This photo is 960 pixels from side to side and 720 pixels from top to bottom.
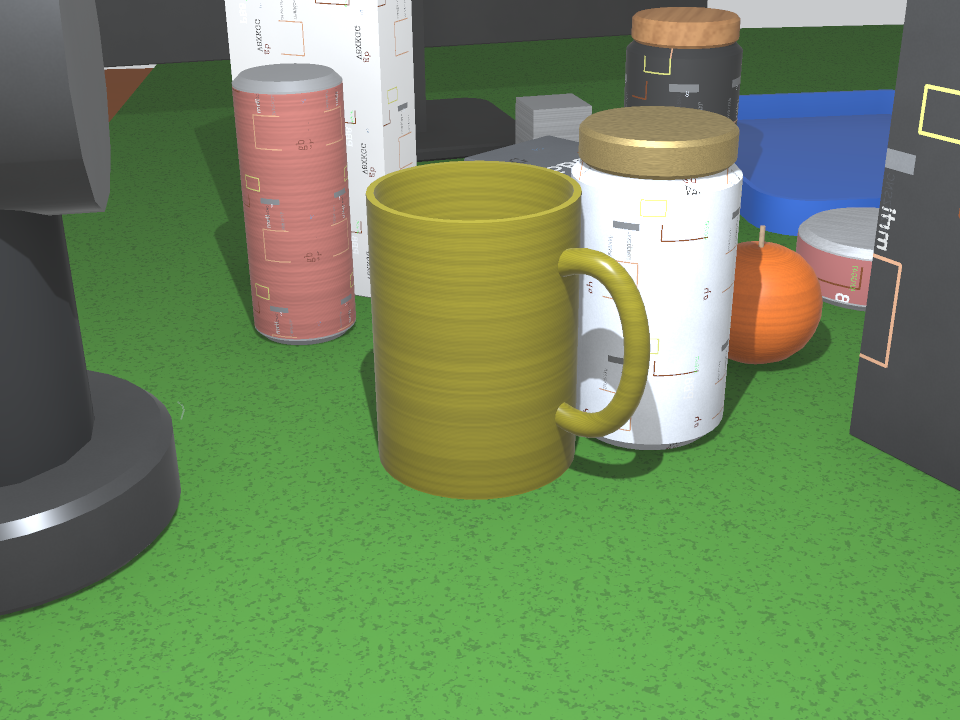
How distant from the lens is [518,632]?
15.70 inches

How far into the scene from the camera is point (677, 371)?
1.608 feet

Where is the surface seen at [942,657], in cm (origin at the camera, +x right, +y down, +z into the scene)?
(14.8, 9.5, 38.5)

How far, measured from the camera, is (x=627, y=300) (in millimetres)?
439

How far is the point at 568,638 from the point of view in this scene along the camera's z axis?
0.396 metres

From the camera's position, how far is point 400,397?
47.0 cm

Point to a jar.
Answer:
(673, 256)

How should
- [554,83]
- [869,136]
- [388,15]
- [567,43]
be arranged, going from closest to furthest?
[388,15]
[869,136]
[554,83]
[567,43]

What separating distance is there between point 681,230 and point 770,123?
1.977 ft

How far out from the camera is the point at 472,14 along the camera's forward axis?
0.978 m

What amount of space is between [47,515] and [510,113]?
0.748 meters

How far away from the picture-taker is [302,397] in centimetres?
56.0

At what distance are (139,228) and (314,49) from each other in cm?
22.7

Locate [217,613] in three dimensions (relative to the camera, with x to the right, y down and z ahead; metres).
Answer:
(-0.090, 0.086, 0.410)

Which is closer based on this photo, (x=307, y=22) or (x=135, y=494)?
(x=135, y=494)

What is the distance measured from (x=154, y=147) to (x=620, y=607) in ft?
2.298

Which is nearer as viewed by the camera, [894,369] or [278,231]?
[894,369]

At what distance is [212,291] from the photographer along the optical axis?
0.685 m
